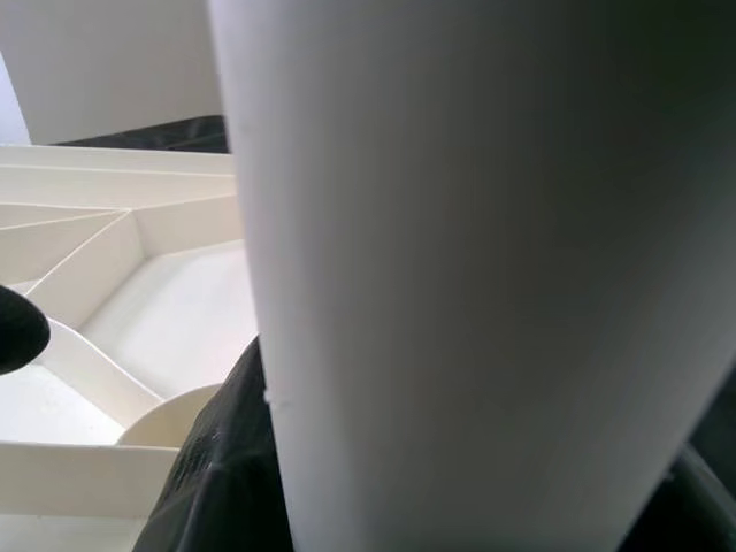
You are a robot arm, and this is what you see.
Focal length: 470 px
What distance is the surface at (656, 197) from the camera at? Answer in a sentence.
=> In this image, the depth of the surface at (656, 197) is roughly 4 cm.
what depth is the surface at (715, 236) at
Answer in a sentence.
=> From the viewpoint of this photo, the surface at (715, 236) is 5 cm away.
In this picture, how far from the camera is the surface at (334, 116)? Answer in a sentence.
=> In this image, the depth of the surface at (334, 116) is roughly 4 cm.
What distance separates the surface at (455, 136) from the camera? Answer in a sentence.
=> From the viewpoint of this photo, the surface at (455, 136) is 4 cm away.
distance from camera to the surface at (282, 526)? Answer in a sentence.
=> Seen from the camera, the surface at (282, 526) lies at a depth of 6 cm.
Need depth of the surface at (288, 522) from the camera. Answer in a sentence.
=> The camera depth at the surface at (288, 522) is 6 cm.
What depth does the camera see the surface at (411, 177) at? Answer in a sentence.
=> Looking through the camera, the surface at (411, 177) is about 4 cm away.
